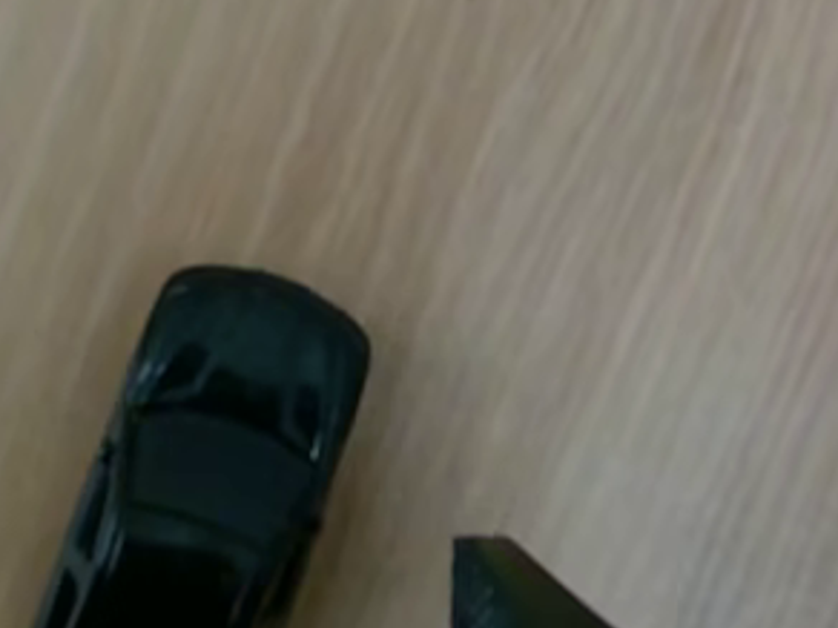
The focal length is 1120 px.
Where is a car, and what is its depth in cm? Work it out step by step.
Location: (190, 566)
Opposite edges: (72, 525), (291, 602)
Span in pixels = √((291 - 72)² + (602 - 525)²) = 232 px
Actual span ≈ 2.7 cm
Depth = focal length × actual span / span in pixels = 1120 × 2.7 / 232 = 13.0 cm
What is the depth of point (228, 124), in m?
0.147
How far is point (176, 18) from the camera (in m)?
0.147
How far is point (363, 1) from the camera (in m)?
0.149
